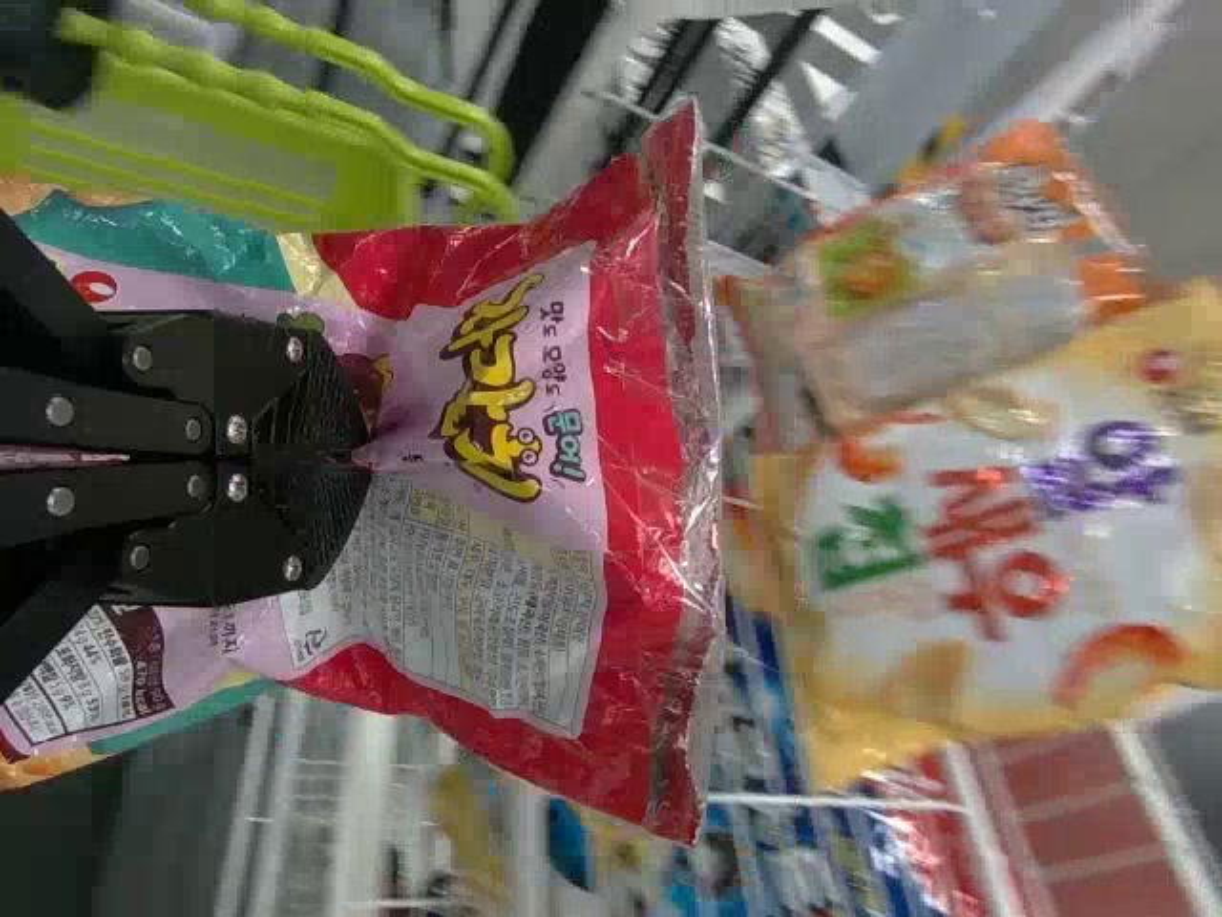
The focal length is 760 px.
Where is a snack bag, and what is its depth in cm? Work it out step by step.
Position in the image: (1007, 543)
Endpoints: (982, 382), (1062, 728)
Size in pixels = √((1062 - 982)² + (728 - 382)²) = 355 px
Actual size ≈ 15.9 cm
Depth = focal length × actual size / size in pixels = 760 × 15.9 / 355 = 34.0 cm
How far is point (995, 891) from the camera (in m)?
0.363
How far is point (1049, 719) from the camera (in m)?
0.305
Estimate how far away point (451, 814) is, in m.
0.512
